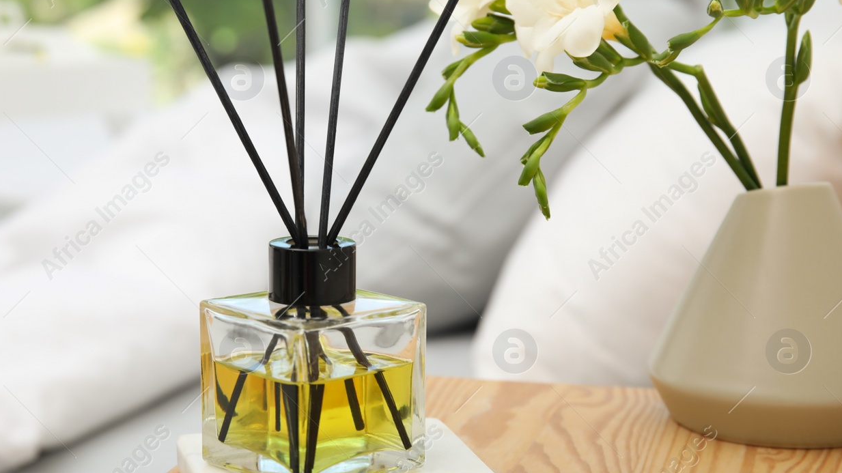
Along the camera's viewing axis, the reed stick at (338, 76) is 53.7 cm out.
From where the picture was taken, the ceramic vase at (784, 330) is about 60.4 cm away.
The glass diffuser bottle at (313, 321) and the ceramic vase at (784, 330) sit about 20.6 cm from each other.
